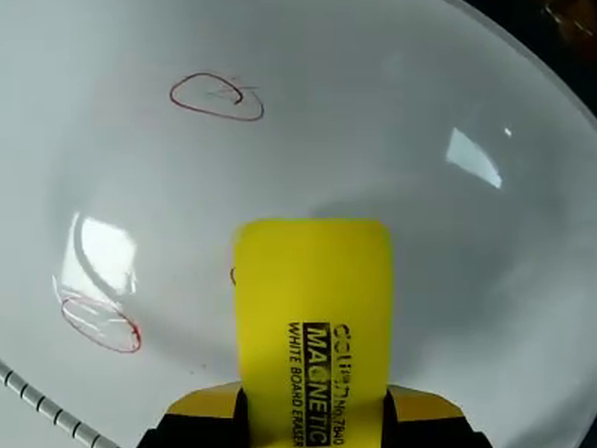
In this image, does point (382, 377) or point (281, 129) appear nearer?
point (382, 377)

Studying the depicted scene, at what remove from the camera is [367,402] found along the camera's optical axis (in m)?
0.08

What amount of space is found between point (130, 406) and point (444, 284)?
212 mm

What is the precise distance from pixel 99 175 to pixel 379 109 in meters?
0.17

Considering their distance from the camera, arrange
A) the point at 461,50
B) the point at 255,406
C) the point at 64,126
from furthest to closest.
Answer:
the point at 461,50 → the point at 64,126 → the point at 255,406

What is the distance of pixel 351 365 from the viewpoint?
83mm

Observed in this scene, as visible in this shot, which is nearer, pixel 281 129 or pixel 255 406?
pixel 255 406

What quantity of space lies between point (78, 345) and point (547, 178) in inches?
13.70

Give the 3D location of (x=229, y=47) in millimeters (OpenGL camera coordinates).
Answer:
(-42, 105, -162)

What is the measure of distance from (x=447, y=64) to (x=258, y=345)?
0.20 m

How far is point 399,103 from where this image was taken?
0.17 metres

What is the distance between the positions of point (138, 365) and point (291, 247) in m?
0.14

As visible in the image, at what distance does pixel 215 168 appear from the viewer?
6.35 inches

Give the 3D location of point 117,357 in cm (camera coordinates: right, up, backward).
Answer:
(-11.0, -7.7, -15.4)

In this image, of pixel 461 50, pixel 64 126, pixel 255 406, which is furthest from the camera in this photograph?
pixel 461 50

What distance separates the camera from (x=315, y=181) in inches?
6.56

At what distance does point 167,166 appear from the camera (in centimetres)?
15.9

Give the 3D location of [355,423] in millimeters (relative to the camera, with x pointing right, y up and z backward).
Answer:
(17, -60, -80)

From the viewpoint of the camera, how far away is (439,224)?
6.84 inches

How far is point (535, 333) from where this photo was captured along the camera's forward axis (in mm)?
183

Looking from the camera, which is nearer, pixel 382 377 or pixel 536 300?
pixel 382 377

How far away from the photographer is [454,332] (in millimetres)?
175

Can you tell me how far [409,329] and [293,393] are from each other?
0.371ft
